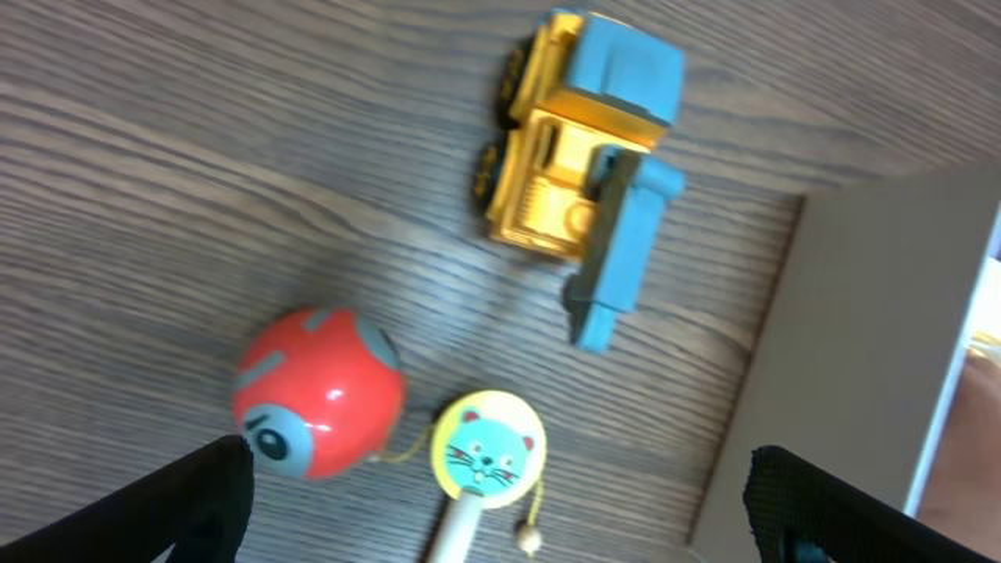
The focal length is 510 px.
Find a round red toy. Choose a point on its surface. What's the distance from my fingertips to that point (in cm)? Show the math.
Where the fingertips would meet: at (498, 462), depth ≈ 9.5 cm
Round red toy: at (318, 399), depth ≈ 15.6 cm
Forward = object depth - fingertip depth = 15.6 - 9.5 = 6.1 cm
Right of the fingertips ≈ -5.6 cm
Down from the fingertips ≈ 0.2 cm
Distance = √(forward² + right² + down²) = √(6.1² + (-5.6)² + 0.2²) = 8.3 cm
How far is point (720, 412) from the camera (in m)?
0.253
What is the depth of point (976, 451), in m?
0.184
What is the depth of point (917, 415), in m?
0.172
